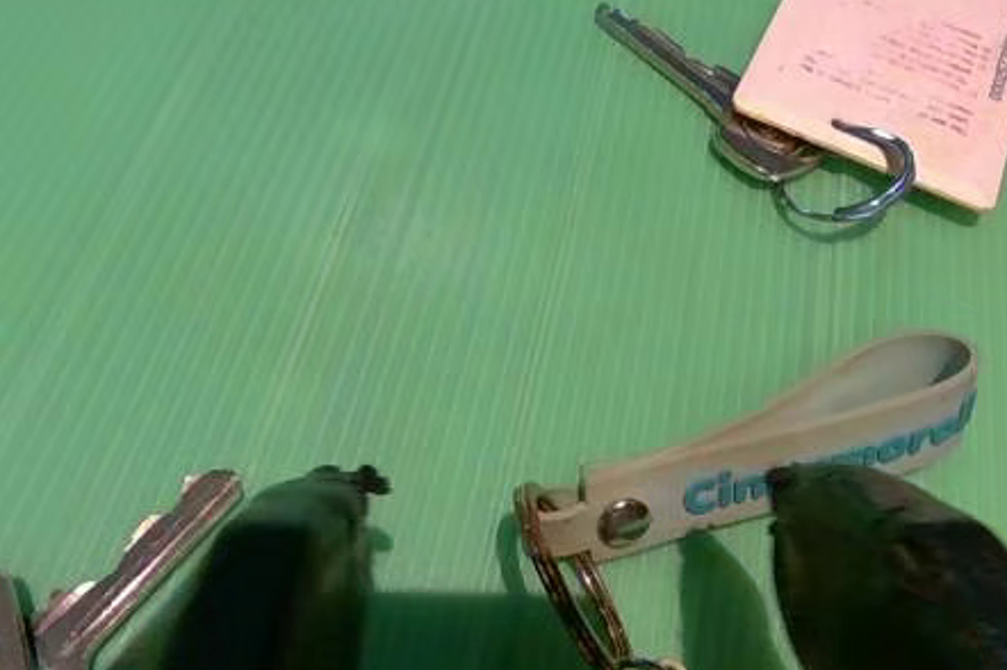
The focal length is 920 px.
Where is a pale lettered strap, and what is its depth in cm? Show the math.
Pixel: (891, 409)
Edges: (540, 523), (975, 378)
Size in the image = sqrt((975 - 540)^2 + (523 - 378)^2) = 459 px
Real size ≈ 6.3 cm
Distance = focal length * real size / size in the image = 920 * 6.3 / 459 = 12.6 cm
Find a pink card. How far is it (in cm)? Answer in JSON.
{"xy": [905, 28], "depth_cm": 17.0}
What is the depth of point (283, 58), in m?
0.159
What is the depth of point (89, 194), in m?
0.142
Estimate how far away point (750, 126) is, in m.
0.158
